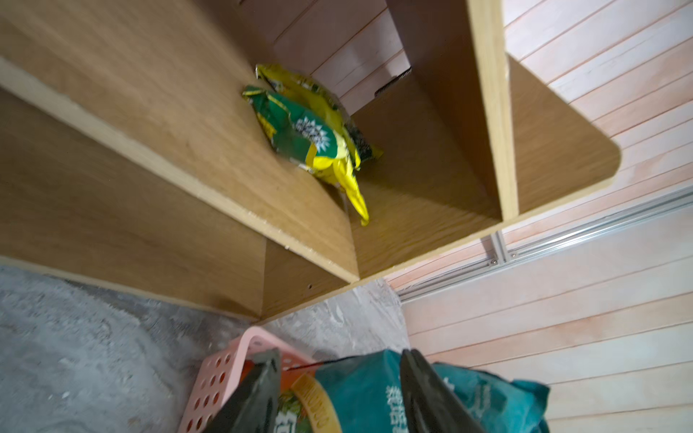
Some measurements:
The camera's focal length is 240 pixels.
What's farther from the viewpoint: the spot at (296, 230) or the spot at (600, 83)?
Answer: The spot at (600, 83)
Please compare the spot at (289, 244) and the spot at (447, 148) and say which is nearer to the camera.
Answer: The spot at (289, 244)
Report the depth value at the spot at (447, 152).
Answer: 256 mm
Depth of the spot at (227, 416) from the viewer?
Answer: 61 mm
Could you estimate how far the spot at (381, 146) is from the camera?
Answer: 317 mm
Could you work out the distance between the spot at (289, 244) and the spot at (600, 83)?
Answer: 675 mm
